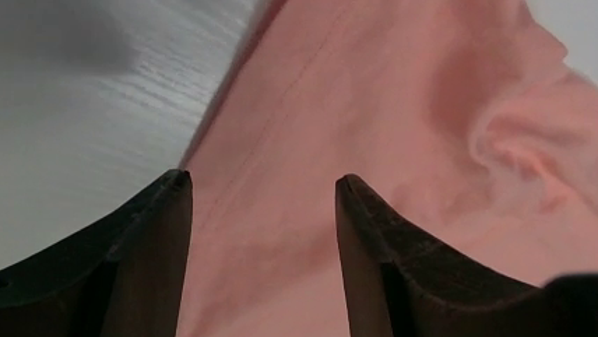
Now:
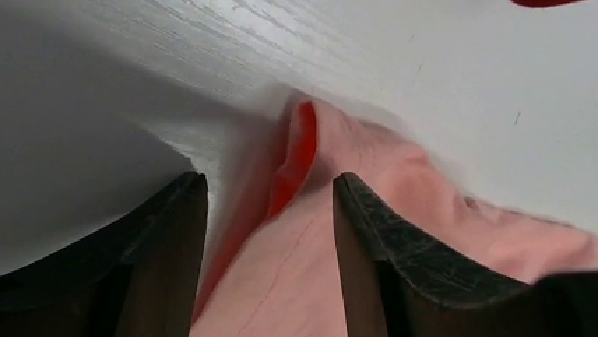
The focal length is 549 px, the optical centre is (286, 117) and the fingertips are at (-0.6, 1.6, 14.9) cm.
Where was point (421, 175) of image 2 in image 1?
out of view
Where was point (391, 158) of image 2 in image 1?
out of view
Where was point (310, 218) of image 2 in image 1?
out of view
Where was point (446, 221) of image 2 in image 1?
[507, 19]
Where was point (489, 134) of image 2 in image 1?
out of view
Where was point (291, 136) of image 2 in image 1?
out of view
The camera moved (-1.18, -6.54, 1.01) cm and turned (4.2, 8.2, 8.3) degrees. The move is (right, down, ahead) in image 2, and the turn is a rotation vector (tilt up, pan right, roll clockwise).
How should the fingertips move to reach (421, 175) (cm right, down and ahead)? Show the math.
Same point in image 1: out of view, so can't triangulate
Estimated depth ~ 19.2 cm
Right of the camera = (x - centre x) * depth / focal length = (421 - 286) * 19.2 / 549 = 4.7 cm
Down from the camera = (y - centre y) * depth / focal length = (175 - 117) * 19.2 / 549 = 2.0 cm
From the fingertips = (right, down, depth) - fingertips = (4.7, 2.0, 19.2) - (-0.6, 1.6, 14.9) = (5.3, 0.4, 4.3) cm
Between the fingers? no
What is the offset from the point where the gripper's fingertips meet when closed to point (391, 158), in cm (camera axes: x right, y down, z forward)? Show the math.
Same point in image 1: out of view, so can't triangulate
Estimated depth ~ 18.0 cm
Right of the camera = (x - centre x) * depth / focal length = (391 - 286) * 18.0 / 549 = 3.4 cm
Down from the camera = (y - centre y) * depth / focal length = (158 - 117) * 18.0 / 549 = 1.3 cm
From the fingertips = (right, down, depth) - fingertips = (3.4, 1.3, 18.0) - (-0.6, 1.6, 14.9) = (4.0, -0.3, 3.1) cm
Between the fingers? no
